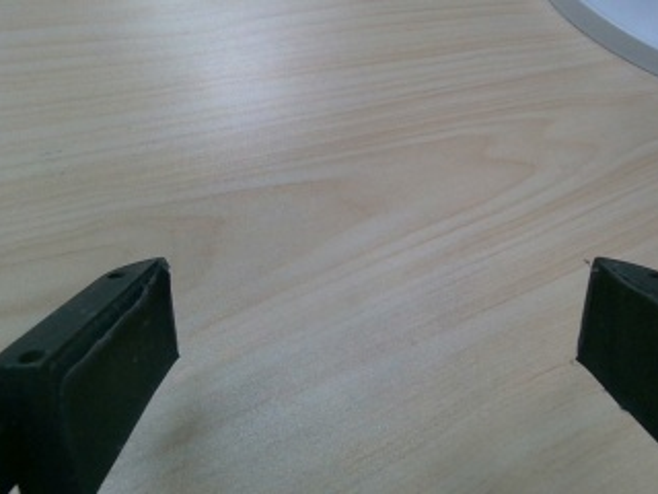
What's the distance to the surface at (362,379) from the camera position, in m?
Roughly 0.133 m.
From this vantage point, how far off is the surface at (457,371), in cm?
Its depth is about 13.8 cm.
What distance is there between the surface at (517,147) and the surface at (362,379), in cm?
~13.1 cm
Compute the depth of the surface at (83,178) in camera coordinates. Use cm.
About 15.8 cm from the camera.
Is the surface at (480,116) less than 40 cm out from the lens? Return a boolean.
true
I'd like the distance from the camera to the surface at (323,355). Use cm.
Looks like 13.5 cm.
